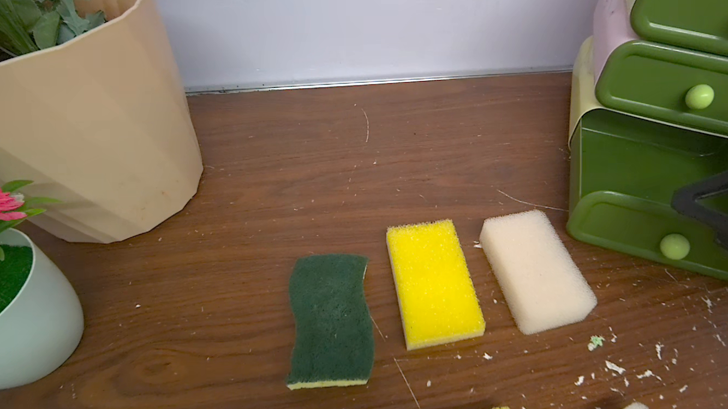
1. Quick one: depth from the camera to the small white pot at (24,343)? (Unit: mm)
Approx. 255mm
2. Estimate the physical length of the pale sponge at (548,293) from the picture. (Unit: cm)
Approx. 11.2cm
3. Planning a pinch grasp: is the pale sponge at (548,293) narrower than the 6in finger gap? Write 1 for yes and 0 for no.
1
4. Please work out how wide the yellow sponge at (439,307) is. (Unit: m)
Approx. 0.068m
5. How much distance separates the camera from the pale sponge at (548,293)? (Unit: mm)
Approx. 337mm
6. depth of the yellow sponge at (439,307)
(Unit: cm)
Approx. 32.6cm
